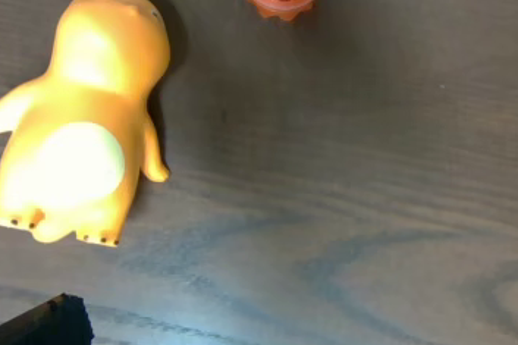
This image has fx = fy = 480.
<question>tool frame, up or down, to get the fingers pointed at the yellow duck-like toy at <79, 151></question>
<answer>Move the gripper down.</answer>
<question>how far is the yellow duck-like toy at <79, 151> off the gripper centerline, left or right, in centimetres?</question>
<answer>11.0 cm to the left, roughly.</answer>
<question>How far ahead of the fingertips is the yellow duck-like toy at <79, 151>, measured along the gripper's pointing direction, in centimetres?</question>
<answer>I'd say 13.6 cm.</answer>
